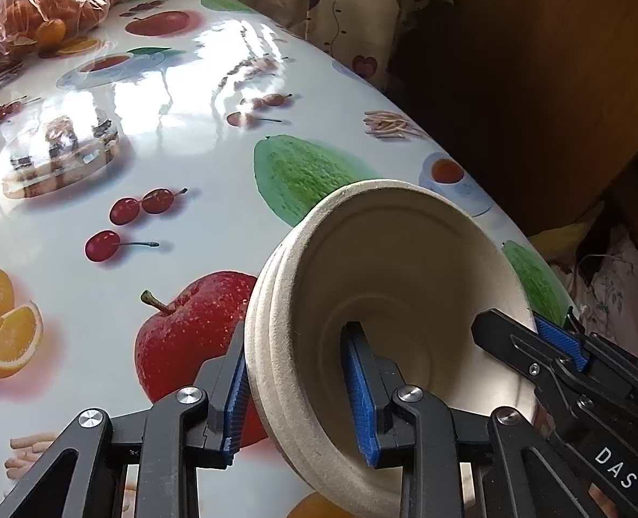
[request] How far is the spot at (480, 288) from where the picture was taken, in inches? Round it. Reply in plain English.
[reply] From the viewpoint of this photo, the spot at (480, 288) is 6 in away.
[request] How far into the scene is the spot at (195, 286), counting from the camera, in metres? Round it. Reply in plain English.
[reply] Along the camera's viewing axis, the spot at (195, 286) is 0.16 m out.
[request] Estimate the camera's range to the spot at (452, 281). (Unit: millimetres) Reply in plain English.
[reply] From where the picture was taken, the spot at (452, 281) is about 161 mm away.
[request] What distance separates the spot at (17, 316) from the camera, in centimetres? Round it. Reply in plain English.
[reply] The camera is separated from the spot at (17, 316) by 11 cm.
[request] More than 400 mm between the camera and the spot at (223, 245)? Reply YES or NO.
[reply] NO
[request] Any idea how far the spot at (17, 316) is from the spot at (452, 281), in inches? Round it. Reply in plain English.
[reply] Straight-line distance, the spot at (17, 316) to the spot at (452, 281): 9 in.
